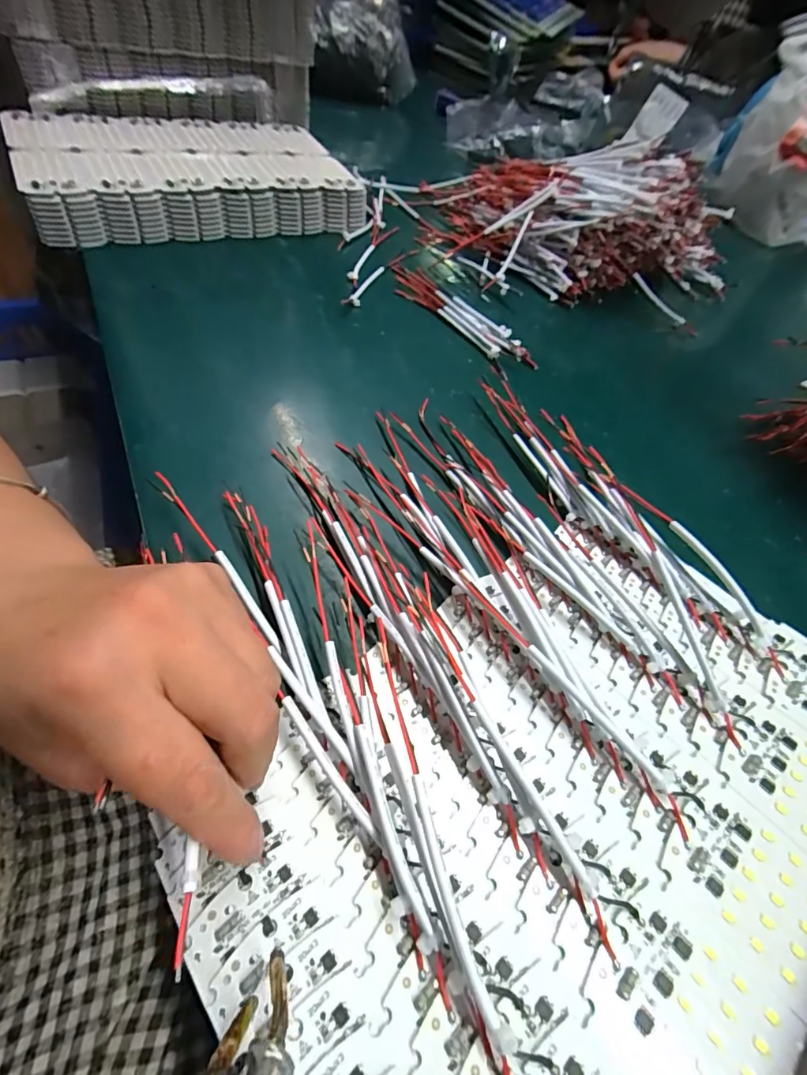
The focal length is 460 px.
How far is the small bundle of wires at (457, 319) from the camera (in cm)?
41.7
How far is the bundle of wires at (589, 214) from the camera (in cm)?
47.2
